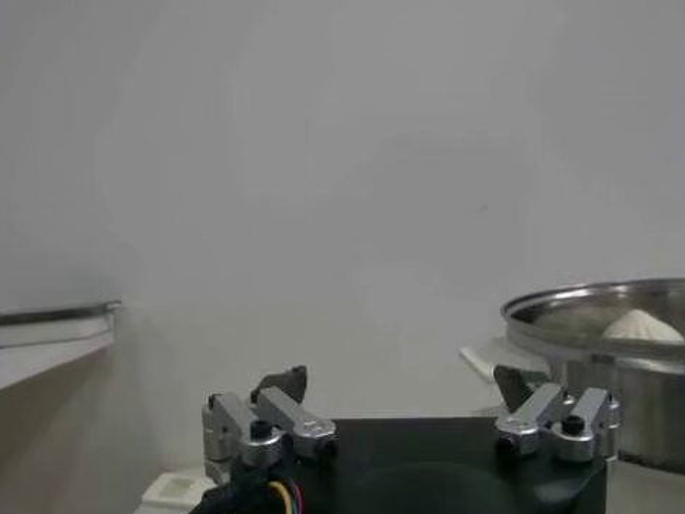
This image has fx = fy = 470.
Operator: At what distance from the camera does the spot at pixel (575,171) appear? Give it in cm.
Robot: about 63.5 cm
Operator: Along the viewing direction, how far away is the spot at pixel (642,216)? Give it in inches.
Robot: about 24.9 in
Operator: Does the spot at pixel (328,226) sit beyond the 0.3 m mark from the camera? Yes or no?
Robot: yes
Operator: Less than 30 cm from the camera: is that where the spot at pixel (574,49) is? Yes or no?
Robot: no
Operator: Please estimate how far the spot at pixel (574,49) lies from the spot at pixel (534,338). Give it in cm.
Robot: about 50.4 cm
